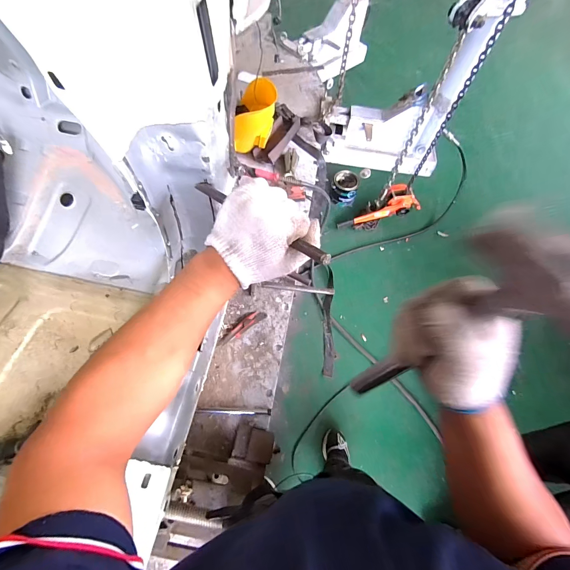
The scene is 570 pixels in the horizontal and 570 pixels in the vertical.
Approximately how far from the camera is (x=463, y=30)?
1026 mm

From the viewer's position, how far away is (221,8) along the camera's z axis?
0.325 m

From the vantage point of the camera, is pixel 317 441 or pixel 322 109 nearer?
pixel 317 441

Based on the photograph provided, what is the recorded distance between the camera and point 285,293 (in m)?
1.103

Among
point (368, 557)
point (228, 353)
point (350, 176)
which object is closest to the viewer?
point (368, 557)

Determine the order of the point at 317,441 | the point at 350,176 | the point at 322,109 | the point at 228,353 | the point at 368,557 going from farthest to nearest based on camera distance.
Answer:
1. the point at 350,176
2. the point at 322,109
3. the point at 317,441
4. the point at 228,353
5. the point at 368,557

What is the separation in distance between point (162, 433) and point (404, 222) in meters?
1.789

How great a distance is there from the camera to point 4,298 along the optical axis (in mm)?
663

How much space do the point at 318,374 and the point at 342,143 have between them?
3.897 feet

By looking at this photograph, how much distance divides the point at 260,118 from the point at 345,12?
108.0cm

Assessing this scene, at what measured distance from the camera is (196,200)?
0.456 m

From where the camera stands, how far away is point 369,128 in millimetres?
1528

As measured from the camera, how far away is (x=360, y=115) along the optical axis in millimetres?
1521

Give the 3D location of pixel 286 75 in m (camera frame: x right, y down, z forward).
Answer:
(0.008, -1.145, 1.674)

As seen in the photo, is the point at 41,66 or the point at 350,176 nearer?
the point at 41,66

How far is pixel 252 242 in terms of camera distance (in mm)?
313

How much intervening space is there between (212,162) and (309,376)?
1.280 metres

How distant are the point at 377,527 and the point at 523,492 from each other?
0.151 meters

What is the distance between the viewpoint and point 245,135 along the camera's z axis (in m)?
1.292

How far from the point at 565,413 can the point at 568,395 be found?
0.091 metres

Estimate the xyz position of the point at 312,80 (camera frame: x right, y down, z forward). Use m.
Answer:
(0.149, -1.114, 1.667)

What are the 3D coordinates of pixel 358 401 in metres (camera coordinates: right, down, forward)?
(0.350, 0.553, 1.458)

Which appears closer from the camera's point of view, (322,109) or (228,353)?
(228,353)
